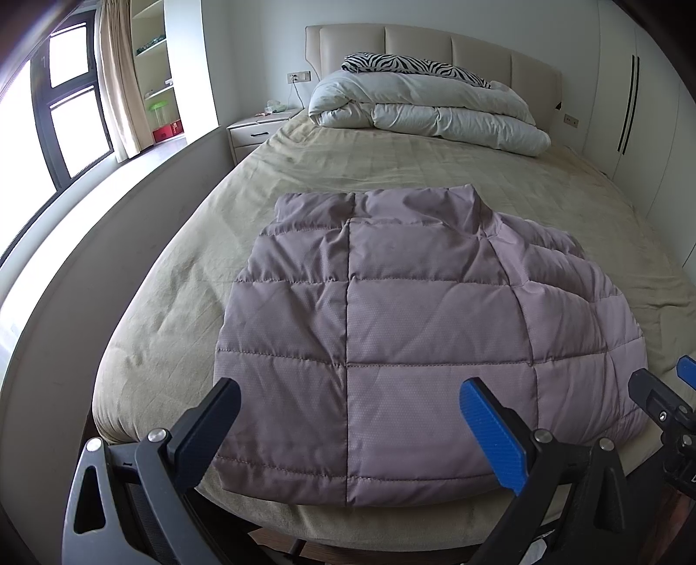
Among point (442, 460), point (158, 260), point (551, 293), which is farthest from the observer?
point (158, 260)

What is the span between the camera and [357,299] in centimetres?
21.0

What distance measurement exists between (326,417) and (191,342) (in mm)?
203

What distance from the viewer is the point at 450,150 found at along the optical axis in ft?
2.380

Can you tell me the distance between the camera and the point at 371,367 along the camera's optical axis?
18.1 centimetres

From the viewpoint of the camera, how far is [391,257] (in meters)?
0.227

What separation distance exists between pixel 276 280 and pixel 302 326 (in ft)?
0.189

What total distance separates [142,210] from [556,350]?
1.420m

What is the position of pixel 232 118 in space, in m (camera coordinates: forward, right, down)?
(1.463, -0.848, -1.309)

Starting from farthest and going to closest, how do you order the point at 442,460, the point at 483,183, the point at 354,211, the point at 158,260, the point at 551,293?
1. the point at 483,183
2. the point at 158,260
3. the point at 354,211
4. the point at 551,293
5. the point at 442,460

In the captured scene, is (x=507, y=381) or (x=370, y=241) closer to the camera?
(x=507, y=381)

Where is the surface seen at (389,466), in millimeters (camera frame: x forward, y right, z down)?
(148, 27, 111)

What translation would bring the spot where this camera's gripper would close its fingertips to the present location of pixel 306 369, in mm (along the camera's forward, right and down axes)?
(50, -29, 15)

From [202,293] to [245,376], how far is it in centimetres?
20.4

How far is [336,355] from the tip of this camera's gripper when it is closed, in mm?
57

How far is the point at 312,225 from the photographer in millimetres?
273

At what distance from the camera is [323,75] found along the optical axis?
1.296m

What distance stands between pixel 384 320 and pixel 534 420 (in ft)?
0.467

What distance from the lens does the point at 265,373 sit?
177mm

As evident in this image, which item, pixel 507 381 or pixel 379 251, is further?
pixel 379 251

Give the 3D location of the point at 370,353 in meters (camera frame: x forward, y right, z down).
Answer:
(0.186, 0.016, 0.039)

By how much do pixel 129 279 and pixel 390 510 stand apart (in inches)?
49.96

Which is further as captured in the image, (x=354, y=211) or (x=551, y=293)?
(x=354, y=211)

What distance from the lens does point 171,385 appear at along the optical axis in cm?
23.4

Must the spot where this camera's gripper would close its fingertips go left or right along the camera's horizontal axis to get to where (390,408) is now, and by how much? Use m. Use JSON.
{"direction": "right", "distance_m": 0.029}

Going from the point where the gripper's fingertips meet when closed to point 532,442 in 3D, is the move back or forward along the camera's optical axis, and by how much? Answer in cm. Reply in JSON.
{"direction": "back", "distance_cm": 7.3}

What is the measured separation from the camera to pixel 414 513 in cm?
16.9
